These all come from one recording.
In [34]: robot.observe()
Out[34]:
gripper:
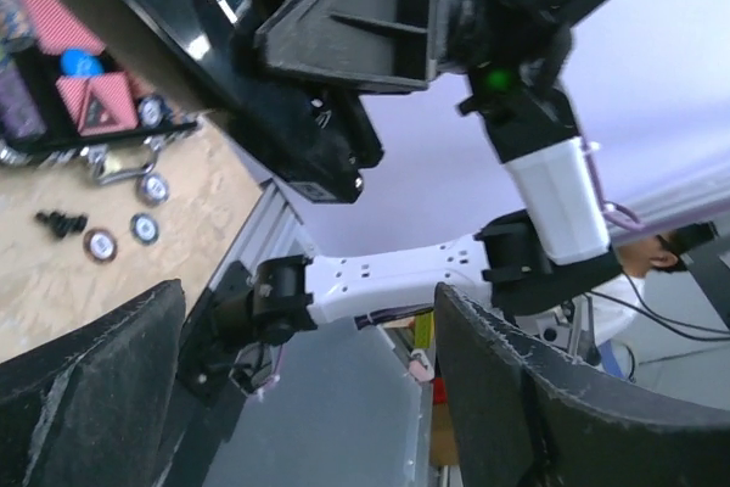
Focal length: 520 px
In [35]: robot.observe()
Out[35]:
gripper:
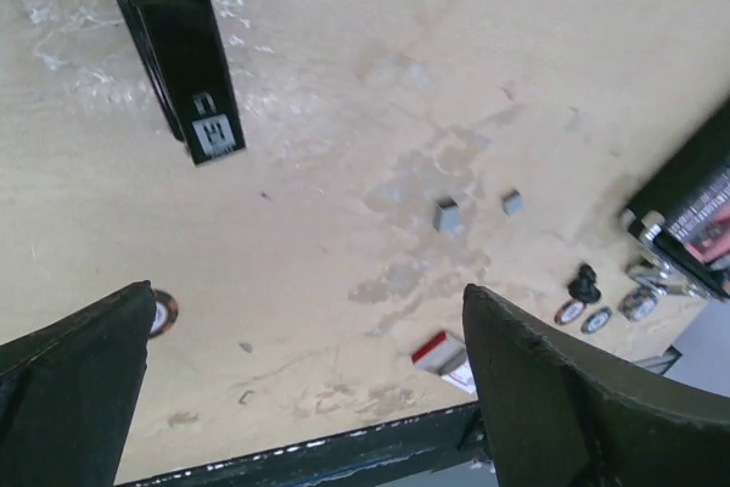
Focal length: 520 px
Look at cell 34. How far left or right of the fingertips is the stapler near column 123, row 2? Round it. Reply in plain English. The left/right gap between the gripper fingers and the stapler near column 123, row 2 measures 5 centimeters left.
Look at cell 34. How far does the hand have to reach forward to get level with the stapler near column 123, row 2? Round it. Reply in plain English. The axial distance from the jaws to the stapler near column 123, row 2 is 5 centimeters.
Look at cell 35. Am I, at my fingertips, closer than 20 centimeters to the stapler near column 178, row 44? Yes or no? Yes
